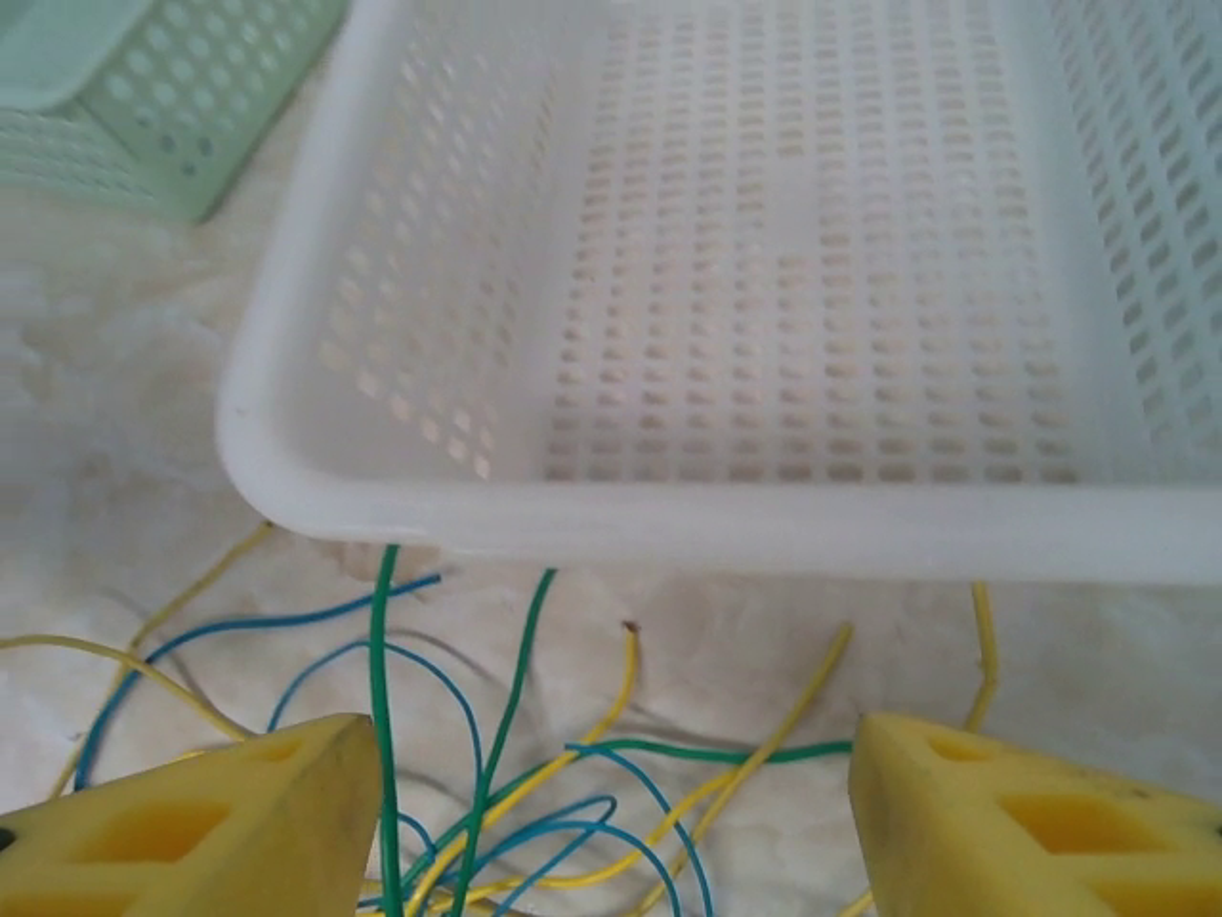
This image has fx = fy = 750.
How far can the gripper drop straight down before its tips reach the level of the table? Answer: 14.1 centimeters
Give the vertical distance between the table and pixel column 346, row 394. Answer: 8.8 centimeters
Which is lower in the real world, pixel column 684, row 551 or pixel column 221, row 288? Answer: pixel column 221, row 288
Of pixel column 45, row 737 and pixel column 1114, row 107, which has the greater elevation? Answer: pixel column 1114, row 107
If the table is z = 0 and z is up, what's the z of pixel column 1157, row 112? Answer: 5.1 centimeters
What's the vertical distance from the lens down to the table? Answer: 23.9 centimeters
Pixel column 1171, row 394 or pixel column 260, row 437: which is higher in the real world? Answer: pixel column 260, row 437
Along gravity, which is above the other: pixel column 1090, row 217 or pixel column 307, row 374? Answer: pixel column 307, row 374
